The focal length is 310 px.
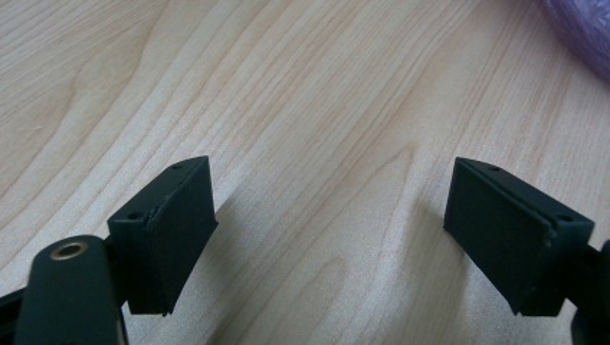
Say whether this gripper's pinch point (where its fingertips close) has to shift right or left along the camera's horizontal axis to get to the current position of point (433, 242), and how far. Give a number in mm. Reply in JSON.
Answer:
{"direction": "right", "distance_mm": 32}

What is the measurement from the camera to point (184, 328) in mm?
88

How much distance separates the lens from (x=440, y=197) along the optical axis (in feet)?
0.349

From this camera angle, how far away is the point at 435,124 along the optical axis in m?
0.120

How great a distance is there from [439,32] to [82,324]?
0.161m

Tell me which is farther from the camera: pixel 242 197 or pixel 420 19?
pixel 420 19

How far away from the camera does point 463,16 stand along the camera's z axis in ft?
0.483

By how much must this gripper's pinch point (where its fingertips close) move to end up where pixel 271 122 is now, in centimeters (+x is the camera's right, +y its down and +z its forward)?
(-2.3, -2.7, 0.6)

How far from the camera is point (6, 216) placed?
4.07 inches

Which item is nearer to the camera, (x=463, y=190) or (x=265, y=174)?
(x=463, y=190)

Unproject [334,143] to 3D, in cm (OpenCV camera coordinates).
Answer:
(1.1, -1.1, 11.6)

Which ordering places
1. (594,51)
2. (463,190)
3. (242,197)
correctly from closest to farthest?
(463,190) → (242,197) → (594,51)

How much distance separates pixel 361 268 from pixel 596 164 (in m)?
0.095

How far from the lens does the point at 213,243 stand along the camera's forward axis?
0.099m

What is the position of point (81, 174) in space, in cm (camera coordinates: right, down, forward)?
(-8.0, 0.1, 11.0)

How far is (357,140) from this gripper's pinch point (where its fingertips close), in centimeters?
2.2

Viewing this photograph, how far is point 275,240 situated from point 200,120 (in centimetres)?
5.6

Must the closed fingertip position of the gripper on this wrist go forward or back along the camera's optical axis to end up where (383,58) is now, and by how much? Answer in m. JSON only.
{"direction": "forward", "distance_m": 0.022}

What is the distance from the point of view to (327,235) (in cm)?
10.1

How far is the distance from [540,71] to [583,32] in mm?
23

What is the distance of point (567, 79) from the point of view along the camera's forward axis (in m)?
0.130

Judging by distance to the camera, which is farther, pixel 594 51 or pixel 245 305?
pixel 594 51

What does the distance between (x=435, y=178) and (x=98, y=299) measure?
10.1 cm

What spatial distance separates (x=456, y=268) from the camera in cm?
9.6

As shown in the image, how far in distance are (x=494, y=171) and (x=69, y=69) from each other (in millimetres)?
163

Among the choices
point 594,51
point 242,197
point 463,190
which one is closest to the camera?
point 463,190

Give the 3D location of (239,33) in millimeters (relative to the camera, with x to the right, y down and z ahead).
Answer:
(-30, -63, 142)
